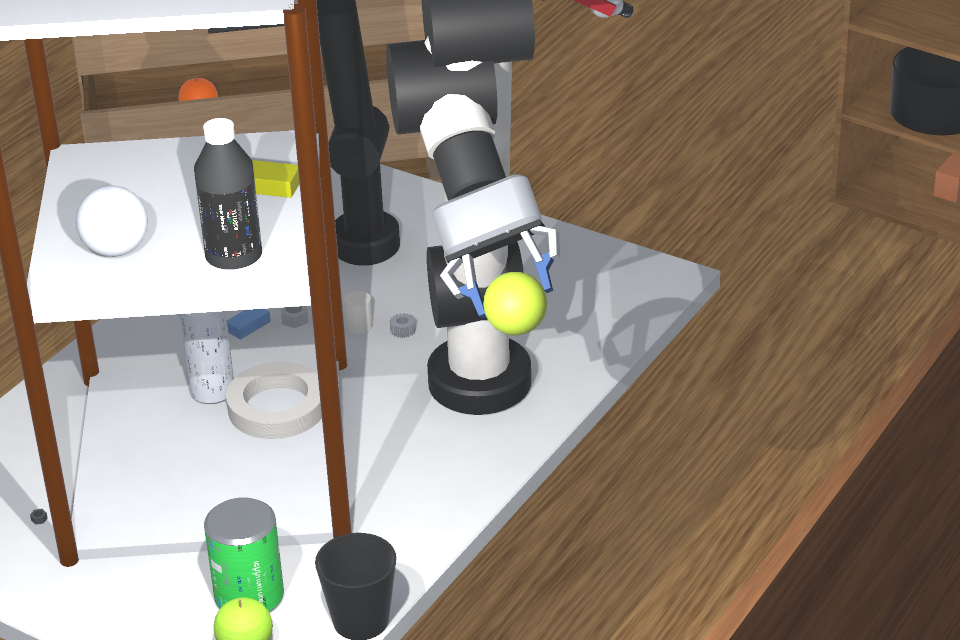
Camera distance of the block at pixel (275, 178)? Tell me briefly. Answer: Around 2.31 m.
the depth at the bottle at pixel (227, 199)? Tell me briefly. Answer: Somewhere near 2.16 m.
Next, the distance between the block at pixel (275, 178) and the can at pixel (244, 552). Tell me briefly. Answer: 0.40 m or so.
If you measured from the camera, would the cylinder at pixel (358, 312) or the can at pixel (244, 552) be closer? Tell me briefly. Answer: The can, I think.
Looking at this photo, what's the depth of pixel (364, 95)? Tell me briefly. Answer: Approximately 2.67 m.
